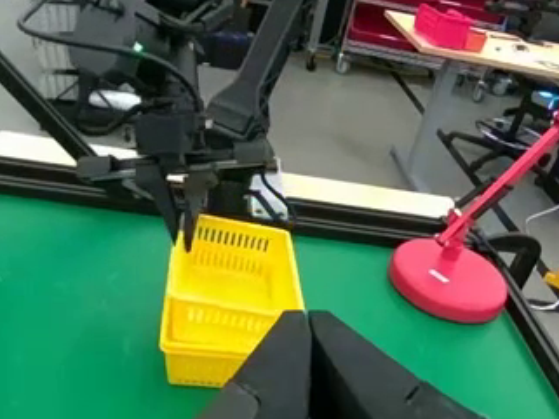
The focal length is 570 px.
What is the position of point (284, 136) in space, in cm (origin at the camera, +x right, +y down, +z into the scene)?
(2.1, -38.6, 303.8)

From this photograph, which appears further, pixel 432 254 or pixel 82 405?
pixel 432 254

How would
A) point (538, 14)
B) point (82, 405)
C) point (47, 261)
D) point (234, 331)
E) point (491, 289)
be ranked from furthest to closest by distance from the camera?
1. point (538, 14)
2. point (491, 289)
3. point (47, 261)
4. point (234, 331)
5. point (82, 405)

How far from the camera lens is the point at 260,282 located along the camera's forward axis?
24.18 inches

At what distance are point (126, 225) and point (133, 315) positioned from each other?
0.539 ft

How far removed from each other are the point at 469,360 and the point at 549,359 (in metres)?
0.090

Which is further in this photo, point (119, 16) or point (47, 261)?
point (47, 261)

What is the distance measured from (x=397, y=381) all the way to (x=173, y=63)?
0.481 meters

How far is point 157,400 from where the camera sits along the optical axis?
0.476 meters

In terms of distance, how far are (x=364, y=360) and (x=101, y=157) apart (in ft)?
1.595

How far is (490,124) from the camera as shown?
3.471m

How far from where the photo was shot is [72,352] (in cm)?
50.1

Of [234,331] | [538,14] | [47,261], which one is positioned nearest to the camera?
[234,331]

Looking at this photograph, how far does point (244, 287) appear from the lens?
60.1 cm

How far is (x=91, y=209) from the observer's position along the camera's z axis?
2.309ft

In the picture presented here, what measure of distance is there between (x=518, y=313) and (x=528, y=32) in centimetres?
254.4

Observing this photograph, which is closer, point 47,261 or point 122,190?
point 47,261

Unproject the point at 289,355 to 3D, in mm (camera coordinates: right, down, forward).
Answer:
(1, 21, 82)

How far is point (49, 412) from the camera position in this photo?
0.442 m

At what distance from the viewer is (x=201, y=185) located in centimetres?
53.8

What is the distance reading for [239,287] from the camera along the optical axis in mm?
599

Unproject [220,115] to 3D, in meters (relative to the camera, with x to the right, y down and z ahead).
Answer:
(-0.071, -0.109, 0.663)

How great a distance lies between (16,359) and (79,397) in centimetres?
7.1
